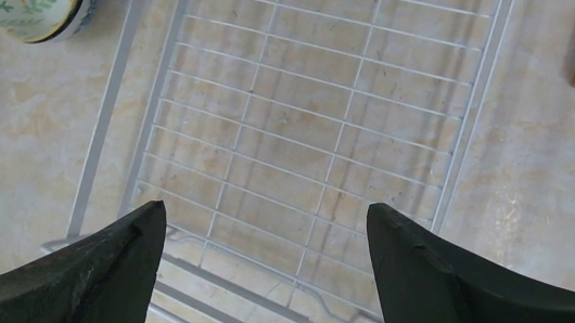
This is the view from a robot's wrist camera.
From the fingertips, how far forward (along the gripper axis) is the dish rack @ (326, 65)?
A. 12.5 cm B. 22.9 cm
B.
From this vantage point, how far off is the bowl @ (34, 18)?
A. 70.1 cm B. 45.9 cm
B.
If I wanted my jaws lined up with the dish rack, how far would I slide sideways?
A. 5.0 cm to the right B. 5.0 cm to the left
A.
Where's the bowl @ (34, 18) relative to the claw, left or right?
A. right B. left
B.
